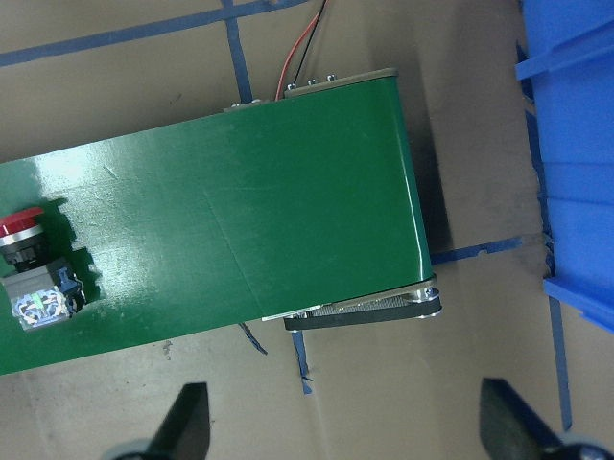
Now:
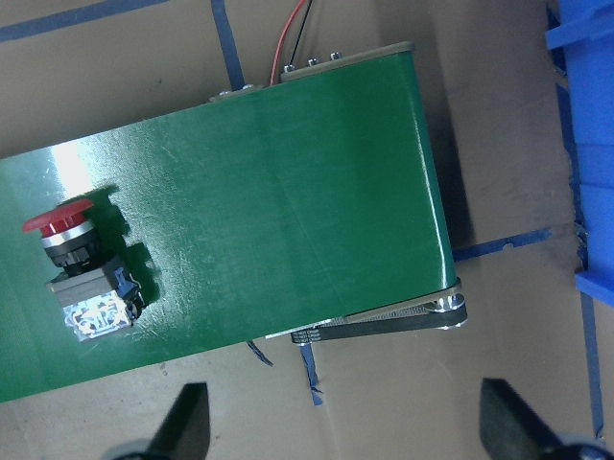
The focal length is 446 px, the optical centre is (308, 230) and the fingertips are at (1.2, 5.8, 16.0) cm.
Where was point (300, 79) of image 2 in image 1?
[300, 96]
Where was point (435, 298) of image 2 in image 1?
[412, 289]
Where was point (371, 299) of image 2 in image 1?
[352, 289]
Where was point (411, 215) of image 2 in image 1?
[392, 215]
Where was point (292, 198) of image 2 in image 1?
[276, 202]
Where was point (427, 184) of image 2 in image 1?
[407, 189]
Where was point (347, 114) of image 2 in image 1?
[337, 128]
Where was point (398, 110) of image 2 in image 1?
[383, 126]
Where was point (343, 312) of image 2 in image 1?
[326, 301]
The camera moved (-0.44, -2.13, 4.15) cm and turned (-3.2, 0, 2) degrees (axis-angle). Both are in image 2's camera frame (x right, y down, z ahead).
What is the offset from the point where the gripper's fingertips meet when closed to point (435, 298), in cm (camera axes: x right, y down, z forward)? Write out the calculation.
Match in image 1: (412, 289)
Lens distortion: small
With the camera's turn undone = (412, 289) rotated by (3.2, 0, -2) degrees = (413, 260)
Parallax in y = 260 − 298 = -38 px
Pixels from centre = 260 − 230 = 30 px
Depth = (focal length × move down − pixels from centre × move ahead) ÷ parallax = (446 × (-2.13) − 30 × 4.15) ÷ (-38) = (-949.98 − 124.5) ÷ (-38) = -1074.48 ÷ (-38) = 28.3 cm
Right of the camera = (x − centre x) × depth ÷ focal length = (435 − 308) × 28.3 ÷ 446 = 8.1 cm
Down from the camera = (y − centre y) × depth ÷ focal length = (298 − 230) × 28.3 ÷ 446 = 4.3 cm
From the fingertips = (right, down, depth) − fingertips = (8.1, 4.3, 28.3) − (1.2, 5.8, 16.0) = (6.9, -1.5, 12.3) cm
Is that point where the fingertips would close? no
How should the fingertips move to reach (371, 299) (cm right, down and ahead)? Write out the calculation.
Match in image 1: (352, 289)
Lens distortion: small
With the camera's turn undone = (352, 289) rotated by (3.2, 0, -2) degrees = (353, 262)
Parallax in y = 262 − 299 = -37 px
Pixels from centre = 262 − 230 = 32 px
Depth = (focal length × move down − pixels from centre × move ahead) ÷ parallax = (446 × (-2.13) − 32 × 4.15) ÷ (-37) = (-949.98 − 132.8) ÷ (-37) = -1082.78 ÷ (-37) = 29.3 cm
Right of the camera = (x − centre x) × depth ÷ focal length = (371 − 308) × 29.3 ÷ 446 = 4.1 cm
Down from the camera = (y − centre y) × depth ÷ focal length = (299 − 230) × 29.3 ÷ 446 = 4.5 cm
From the fingertips = (right, down, depth) − fingertips = (4.1, 4.5, 29.3) − (1.2, 5.8, 16.0) = (2.9, -1.3, 13.3) cm
Is that point where the fingertips would close? no
